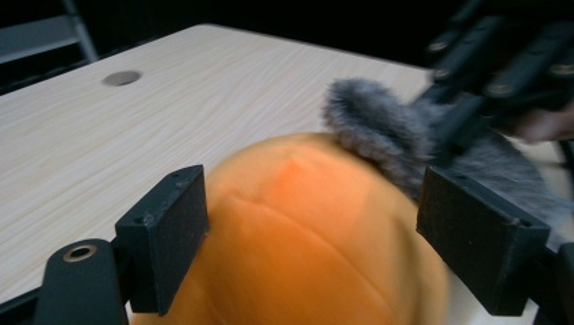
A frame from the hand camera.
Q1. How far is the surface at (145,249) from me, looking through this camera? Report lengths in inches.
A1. 2.5

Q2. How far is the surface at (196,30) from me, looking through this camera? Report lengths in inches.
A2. 22.3

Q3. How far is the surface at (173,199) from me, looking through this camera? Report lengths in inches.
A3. 2.9

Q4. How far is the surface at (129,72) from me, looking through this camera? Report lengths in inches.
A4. 16.6

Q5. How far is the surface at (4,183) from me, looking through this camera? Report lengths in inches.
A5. 10.0

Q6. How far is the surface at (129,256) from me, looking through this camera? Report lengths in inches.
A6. 2.5

